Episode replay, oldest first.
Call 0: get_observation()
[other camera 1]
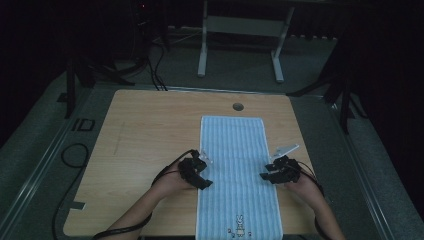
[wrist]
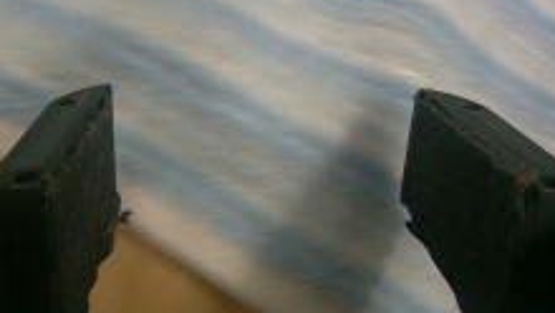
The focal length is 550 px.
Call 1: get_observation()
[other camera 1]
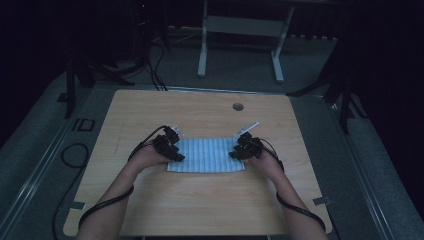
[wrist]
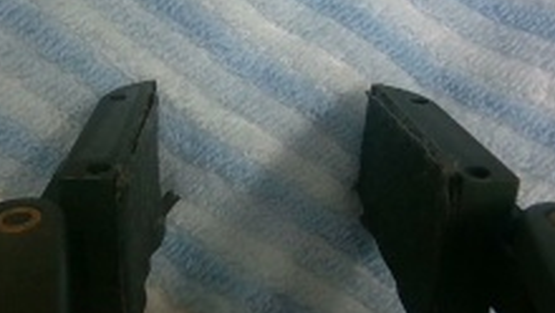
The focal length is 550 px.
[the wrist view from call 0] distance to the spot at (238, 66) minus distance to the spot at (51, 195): 6.8 cm.
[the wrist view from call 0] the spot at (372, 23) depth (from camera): 14.6 cm.
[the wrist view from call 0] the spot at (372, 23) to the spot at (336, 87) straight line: 2.0 cm.
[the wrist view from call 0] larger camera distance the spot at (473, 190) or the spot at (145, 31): The spot at (145, 31).
